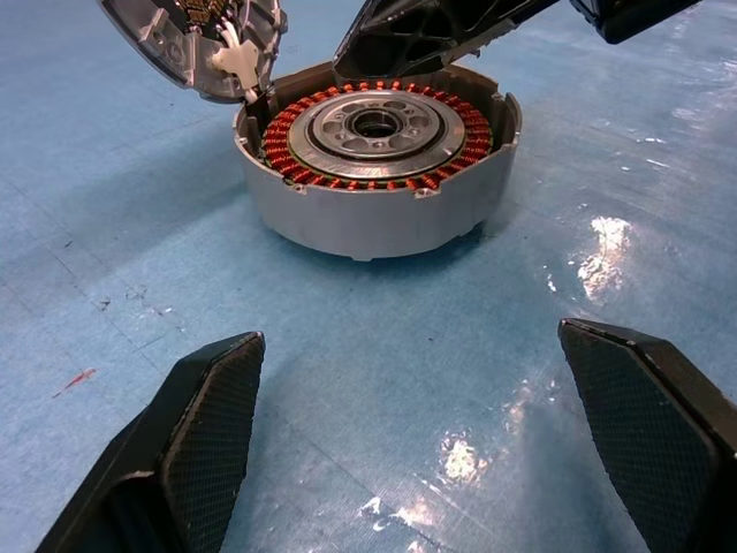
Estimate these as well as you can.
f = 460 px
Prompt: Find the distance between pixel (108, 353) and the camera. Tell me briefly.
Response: It's about 12.8 cm away.

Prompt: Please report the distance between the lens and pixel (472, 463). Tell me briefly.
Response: The camera is 10.6 cm from pixel (472, 463).

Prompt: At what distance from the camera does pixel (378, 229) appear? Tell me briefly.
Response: It's roughly 12.9 cm from the lens.

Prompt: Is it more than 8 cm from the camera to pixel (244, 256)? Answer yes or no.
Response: yes

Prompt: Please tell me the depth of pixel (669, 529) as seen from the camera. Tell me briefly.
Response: 6.8 cm.

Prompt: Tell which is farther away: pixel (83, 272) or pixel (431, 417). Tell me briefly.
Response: Pixel (83, 272) sits farther back.

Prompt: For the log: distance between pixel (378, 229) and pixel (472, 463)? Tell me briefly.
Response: ~6.5 cm

